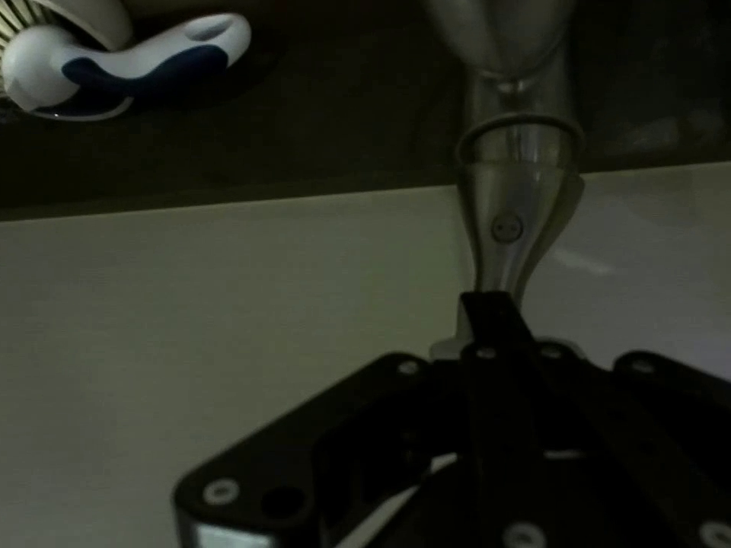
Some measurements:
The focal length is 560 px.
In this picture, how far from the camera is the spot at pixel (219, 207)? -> 38.2 centimeters
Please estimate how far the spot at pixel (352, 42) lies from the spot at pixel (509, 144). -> 19.8 centimeters
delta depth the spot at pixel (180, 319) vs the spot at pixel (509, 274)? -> 16.9 centimeters
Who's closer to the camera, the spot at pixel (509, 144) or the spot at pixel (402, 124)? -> the spot at pixel (509, 144)
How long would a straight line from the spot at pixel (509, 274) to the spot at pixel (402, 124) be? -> 17.6 centimeters
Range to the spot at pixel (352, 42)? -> 35.9 centimeters
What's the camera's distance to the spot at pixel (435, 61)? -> 34.2 centimeters
